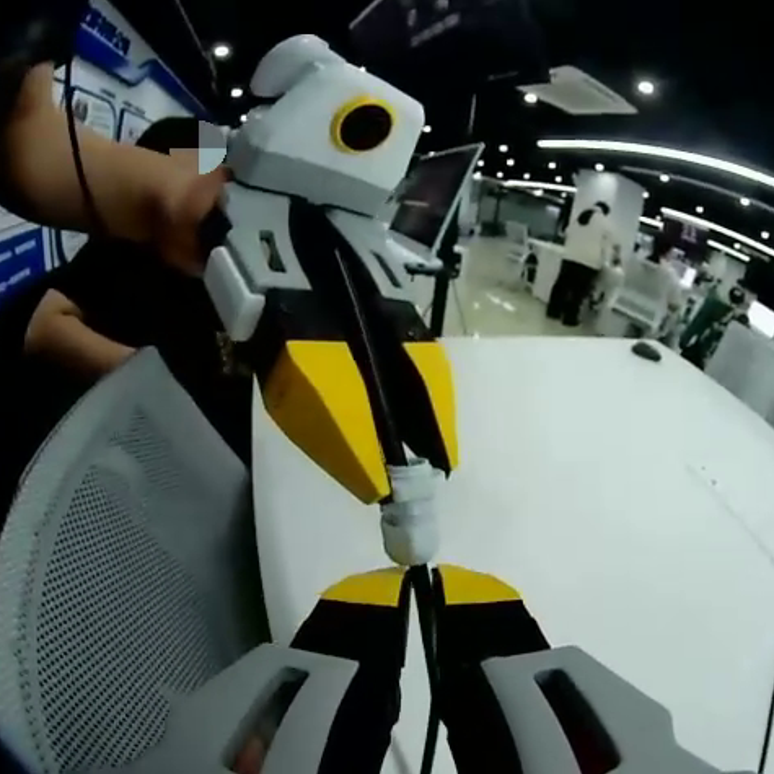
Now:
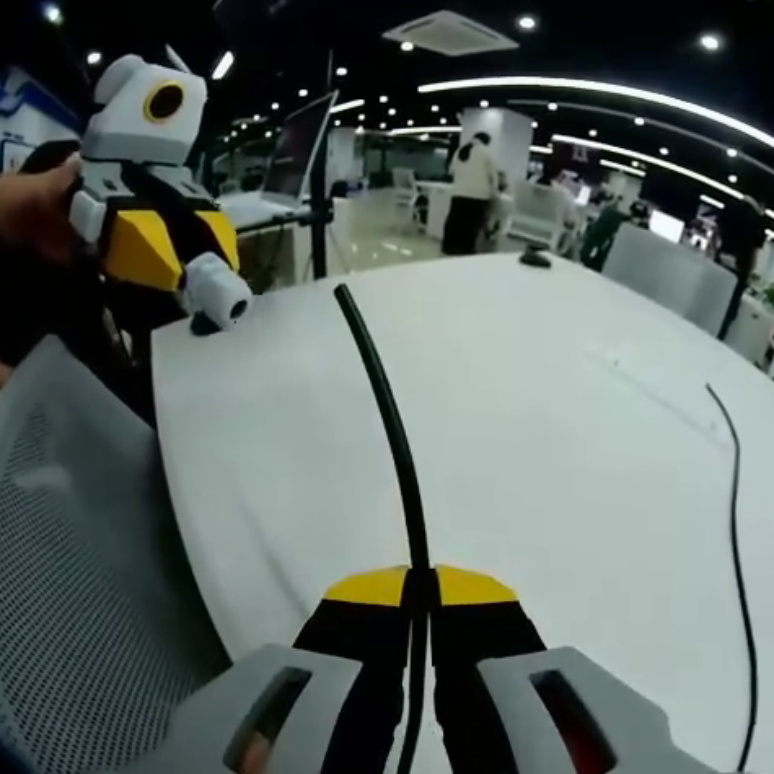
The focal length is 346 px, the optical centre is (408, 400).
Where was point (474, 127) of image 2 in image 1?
[590, 191]
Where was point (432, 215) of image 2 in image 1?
[540, 276]
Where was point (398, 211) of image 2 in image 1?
[508, 265]
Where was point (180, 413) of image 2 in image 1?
[280, 457]
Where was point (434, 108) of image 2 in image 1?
[551, 165]
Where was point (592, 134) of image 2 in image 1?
[699, 211]
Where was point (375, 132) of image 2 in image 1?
[492, 180]
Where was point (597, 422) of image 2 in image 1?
[687, 547]
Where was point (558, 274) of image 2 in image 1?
[666, 371]
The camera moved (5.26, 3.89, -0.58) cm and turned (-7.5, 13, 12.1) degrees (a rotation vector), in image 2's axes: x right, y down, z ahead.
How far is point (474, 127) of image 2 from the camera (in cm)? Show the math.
Match in image 1: (590, 191)
Lens distortion: too large to triangulate
Estimated depth: about 448.3 cm
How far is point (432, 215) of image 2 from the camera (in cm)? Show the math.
Match in image 1: (540, 276)
Lens distortion: too large to triangulate
Estimated depth: about 396.7 cm
